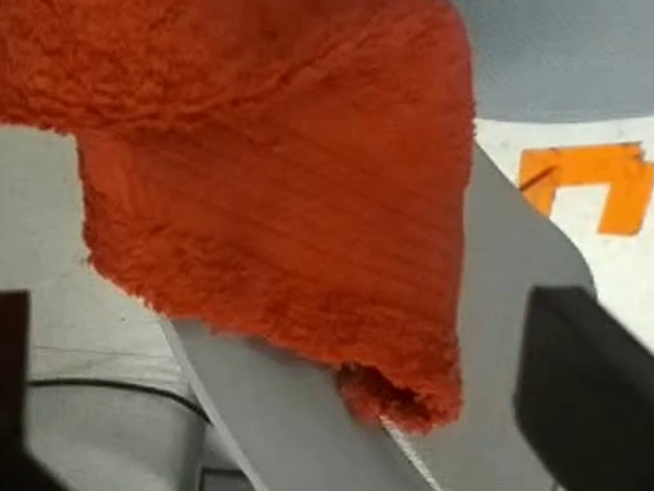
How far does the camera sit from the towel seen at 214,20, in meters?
0.264 m.
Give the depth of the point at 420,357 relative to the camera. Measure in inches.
I'd estimate 13.6 in.
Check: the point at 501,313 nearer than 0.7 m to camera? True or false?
True.
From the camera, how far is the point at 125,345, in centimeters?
Its depth is about 141.0 cm.
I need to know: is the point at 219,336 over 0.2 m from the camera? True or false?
True.
